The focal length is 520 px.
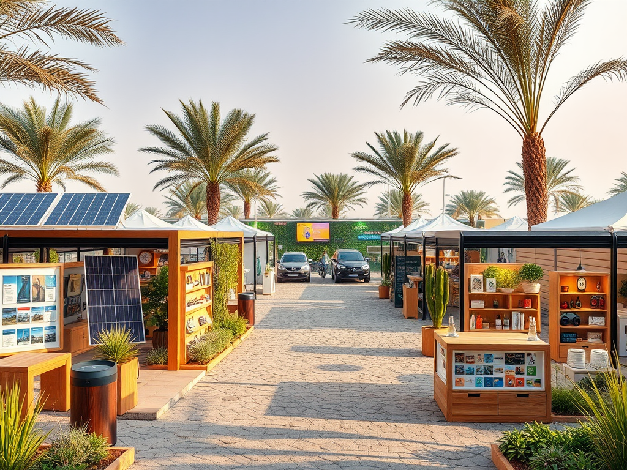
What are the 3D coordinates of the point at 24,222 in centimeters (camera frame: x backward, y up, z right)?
(-905, 22, -505)

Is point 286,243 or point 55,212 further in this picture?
point 286,243

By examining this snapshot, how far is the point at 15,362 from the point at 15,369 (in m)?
0.37

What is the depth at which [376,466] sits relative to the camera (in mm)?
5328

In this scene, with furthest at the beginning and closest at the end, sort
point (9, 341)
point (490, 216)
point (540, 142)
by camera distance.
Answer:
point (490, 216) → point (540, 142) → point (9, 341)

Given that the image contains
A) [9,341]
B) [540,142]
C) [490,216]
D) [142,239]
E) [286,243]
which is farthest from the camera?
[490,216]

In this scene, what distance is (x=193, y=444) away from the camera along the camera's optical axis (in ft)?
19.5

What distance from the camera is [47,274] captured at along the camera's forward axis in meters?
8.34

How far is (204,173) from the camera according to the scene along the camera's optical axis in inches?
920

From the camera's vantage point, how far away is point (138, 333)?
8.73m

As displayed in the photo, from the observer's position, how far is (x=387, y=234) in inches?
869

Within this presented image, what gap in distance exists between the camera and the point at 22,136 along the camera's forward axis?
19.2 meters

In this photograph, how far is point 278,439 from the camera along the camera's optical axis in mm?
6102

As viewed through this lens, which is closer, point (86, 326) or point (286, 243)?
point (86, 326)

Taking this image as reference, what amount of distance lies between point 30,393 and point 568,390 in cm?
711

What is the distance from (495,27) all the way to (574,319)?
7240mm

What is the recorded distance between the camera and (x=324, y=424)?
6.62m

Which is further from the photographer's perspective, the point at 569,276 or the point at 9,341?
the point at 569,276

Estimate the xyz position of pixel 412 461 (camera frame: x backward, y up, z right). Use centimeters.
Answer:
(-543, -238, 104)

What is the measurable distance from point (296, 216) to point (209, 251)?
39.9 m

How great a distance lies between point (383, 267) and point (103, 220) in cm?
1443

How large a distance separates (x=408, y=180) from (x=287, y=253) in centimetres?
779

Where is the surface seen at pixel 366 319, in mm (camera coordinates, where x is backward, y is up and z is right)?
(-15320, -2507, 1566)
